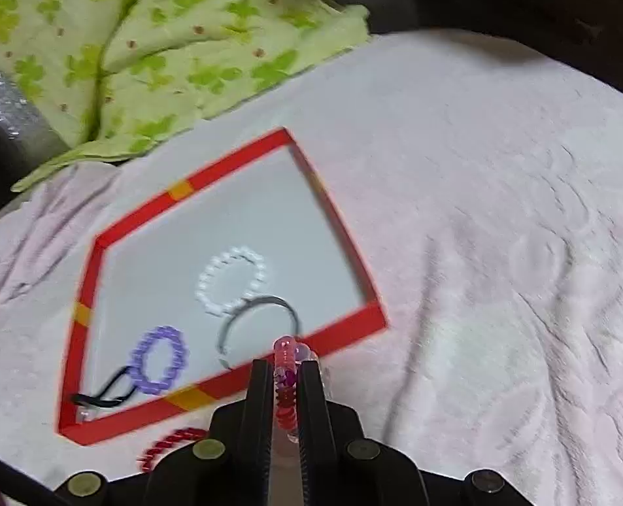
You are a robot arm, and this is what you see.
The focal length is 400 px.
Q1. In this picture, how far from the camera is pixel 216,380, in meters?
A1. around 0.236 m

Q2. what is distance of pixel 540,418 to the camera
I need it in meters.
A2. around 0.172 m

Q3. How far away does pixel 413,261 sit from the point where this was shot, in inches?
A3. around 11.0 in

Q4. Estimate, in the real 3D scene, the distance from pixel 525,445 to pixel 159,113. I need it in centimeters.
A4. around 77.8 cm

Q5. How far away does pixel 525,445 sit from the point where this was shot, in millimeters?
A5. around 167 mm

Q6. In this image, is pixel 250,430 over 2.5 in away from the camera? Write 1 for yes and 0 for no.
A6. 1

